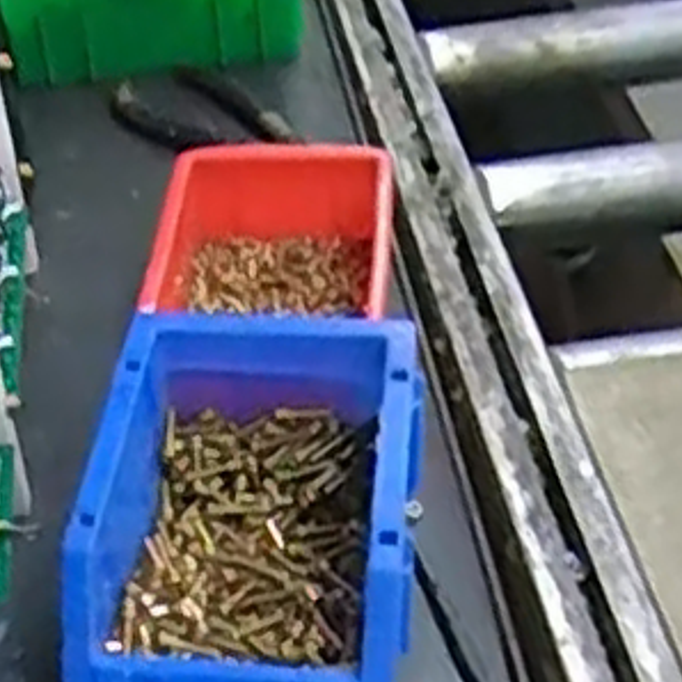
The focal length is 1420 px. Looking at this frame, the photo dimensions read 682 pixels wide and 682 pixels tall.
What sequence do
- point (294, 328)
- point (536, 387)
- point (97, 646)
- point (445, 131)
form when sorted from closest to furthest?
point (97, 646) < point (294, 328) < point (536, 387) < point (445, 131)

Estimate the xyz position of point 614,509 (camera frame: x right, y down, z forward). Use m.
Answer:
(0.105, 0.065, 0.558)

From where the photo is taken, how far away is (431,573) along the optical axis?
509mm

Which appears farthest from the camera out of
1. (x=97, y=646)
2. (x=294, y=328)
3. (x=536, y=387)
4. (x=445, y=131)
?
(x=445, y=131)

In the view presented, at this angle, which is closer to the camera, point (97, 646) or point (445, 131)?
point (97, 646)

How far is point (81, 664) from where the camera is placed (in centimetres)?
44.1

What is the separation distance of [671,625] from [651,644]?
0.011m

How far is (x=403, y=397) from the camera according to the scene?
0.488m

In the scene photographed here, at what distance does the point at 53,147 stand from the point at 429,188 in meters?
0.198

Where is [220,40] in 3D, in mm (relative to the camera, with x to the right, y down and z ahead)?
(-67, -166, 787)

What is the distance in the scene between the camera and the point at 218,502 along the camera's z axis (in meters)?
0.522

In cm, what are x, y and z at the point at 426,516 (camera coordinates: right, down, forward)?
(3.2, 6.6, 53.6)

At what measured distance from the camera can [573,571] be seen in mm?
540

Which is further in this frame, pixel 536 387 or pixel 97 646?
pixel 536 387

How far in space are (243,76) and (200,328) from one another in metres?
0.298

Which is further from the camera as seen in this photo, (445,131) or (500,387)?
(445,131)

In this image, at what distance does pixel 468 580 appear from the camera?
51.6cm

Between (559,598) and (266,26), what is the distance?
39.6 cm

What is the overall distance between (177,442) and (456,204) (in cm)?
24.4

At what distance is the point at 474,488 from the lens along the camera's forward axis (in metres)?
0.557

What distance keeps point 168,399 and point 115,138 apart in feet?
0.861

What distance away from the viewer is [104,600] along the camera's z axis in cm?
46.3

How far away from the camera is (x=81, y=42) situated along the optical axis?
768mm
